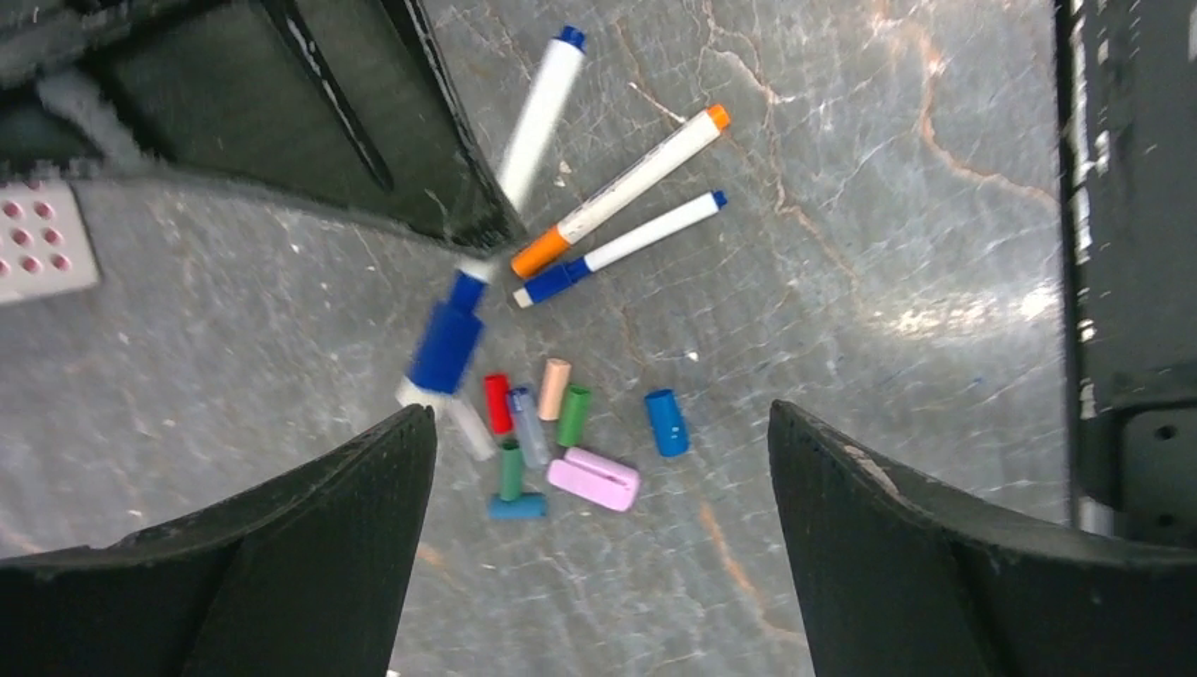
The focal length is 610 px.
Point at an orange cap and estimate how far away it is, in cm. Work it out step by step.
Location: (551, 246)
Opposite edges: (515, 273), (561, 237)
Size in the image = √((561 - 515)² + (273 - 237)²) = 58 px
Actual size ≈ 2.9 cm
Distance = focal length × actual size / size in the image = 610 × 2.9 / 58 = 30.5 cm
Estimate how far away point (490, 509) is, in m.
0.332
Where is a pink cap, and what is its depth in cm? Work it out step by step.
Location: (587, 476)
Opposite edges: (552, 462), (636, 495)
Size in the image = √((636 - 552)² + (495 - 462)²) = 90 px
Actual size ≈ 4.6 cm
Distance = focal length × actual size / size in the image = 610 × 4.6 / 90 = 31.2 cm
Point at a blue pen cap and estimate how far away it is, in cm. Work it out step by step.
Location: (666, 422)
Opposite edges: (658, 391), (676, 455)
Size in the image = √((676 - 658)² + (455 - 391)²) = 66 px
Actual size ≈ 3.3 cm
Distance = focal length × actual size / size in the image = 610 × 3.3 / 66 = 30.5 cm
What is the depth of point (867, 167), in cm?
26.5
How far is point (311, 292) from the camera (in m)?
0.341
